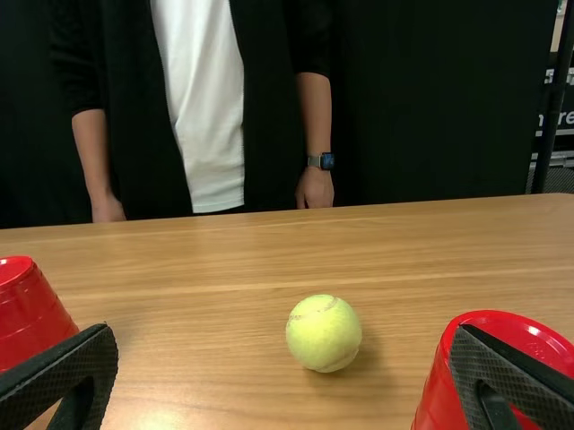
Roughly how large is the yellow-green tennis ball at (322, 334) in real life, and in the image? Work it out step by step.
Actual size ≈ 6.4 cm
Edges: (311, 370), (336, 296)
Size in pixels = √((336 − 311)² + (370 − 296)²) = 78 px
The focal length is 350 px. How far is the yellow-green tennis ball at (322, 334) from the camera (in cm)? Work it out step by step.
Distance from the camera = focal length × actual size / size in pixels = 350 × 6.4 / 78 = 28.7 cm
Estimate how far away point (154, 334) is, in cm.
37.0
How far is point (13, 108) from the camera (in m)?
0.772
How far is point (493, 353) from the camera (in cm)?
7.4
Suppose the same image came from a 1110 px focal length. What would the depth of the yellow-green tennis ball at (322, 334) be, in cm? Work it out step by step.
Distance from the camera = focal length × actual size / size in pixels = 1110 × 6.4 / 78 = 91.1 cm
